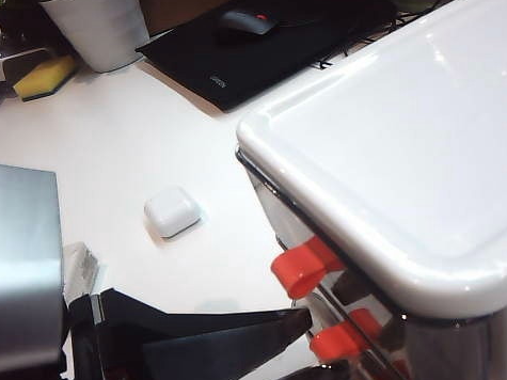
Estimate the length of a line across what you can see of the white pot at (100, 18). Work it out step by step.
Actual size ≈ 13.1 cm
Opposite edges: (69, 39), (140, 11)
Size in pixels = √((140 - 69)² + (39 - 11)²) = 76 px
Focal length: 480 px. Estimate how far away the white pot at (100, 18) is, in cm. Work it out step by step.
Depth = focal length · actual size / size in pixels = 480 · 13.1 / 76 = 82.7 cm
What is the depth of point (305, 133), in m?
0.175
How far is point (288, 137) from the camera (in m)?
0.178
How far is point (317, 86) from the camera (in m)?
0.201
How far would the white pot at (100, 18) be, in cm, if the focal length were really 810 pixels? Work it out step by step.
Depth = focal length · actual size / size in pixels = 810 · 13.1 / 76 = 139.6 cm
